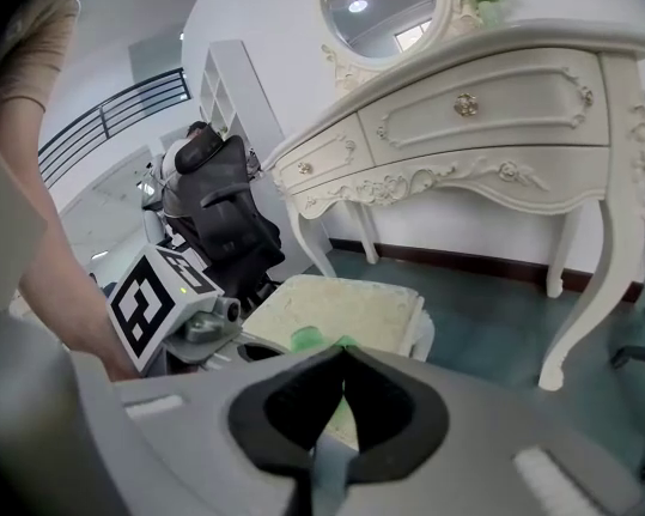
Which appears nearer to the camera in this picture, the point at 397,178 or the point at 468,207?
the point at 397,178

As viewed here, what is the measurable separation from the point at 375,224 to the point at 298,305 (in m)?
0.824

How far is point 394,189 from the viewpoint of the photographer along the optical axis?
339 millimetres

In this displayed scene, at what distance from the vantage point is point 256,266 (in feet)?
2.354

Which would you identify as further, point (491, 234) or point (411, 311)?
point (491, 234)

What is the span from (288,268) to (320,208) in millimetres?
910

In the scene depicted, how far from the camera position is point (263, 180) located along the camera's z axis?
118.3 cm

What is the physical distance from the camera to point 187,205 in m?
0.962

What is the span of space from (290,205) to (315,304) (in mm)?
491

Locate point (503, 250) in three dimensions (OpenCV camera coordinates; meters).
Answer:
(0.746, -0.028, 0.528)

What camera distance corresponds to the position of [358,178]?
1.300 feet

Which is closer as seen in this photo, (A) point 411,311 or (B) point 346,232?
(A) point 411,311

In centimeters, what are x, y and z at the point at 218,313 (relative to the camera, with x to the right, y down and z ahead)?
(-9.4, 4.9, 15.0)

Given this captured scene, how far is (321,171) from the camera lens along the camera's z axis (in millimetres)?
459

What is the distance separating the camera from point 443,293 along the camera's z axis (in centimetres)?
69.9

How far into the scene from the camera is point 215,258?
1038 millimetres

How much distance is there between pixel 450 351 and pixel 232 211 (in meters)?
1.193
